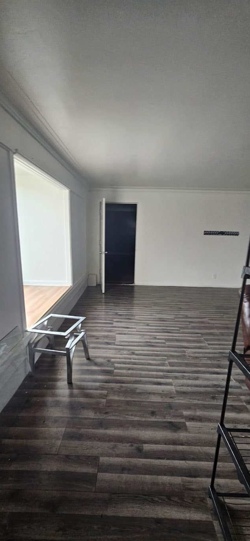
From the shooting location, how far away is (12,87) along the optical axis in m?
1.57

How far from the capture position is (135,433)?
1.52 m

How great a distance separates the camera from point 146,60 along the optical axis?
128 cm

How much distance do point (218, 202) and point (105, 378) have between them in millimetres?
4834

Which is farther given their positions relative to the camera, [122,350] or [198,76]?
[122,350]

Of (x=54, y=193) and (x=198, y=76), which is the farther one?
(x=54, y=193)

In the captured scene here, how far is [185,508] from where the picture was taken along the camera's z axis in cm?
111

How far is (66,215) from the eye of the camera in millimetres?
3657

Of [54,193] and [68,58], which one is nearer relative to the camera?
[68,58]

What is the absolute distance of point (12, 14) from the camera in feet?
3.36

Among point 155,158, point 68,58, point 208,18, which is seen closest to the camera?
point 208,18

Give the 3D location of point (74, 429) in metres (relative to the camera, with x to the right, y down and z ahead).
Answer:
(-0.37, 1.15, 1.53)

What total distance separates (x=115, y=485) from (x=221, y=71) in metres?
2.58

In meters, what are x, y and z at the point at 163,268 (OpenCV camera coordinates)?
(1.00, -0.04, 5.53)

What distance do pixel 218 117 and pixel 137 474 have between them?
2.77 m

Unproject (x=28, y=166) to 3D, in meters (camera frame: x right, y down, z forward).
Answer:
(-1.03, -1.11, 2.28)

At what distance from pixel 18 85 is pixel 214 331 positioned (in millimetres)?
3426

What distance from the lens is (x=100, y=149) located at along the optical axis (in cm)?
274

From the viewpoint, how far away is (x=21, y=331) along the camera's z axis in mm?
2054

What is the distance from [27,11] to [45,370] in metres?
2.57

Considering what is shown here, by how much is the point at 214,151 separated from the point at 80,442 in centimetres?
332

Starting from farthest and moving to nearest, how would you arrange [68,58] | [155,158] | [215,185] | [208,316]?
[215,185] → [208,316] → [155,158] → [68,58]

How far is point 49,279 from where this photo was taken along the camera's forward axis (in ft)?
13.2
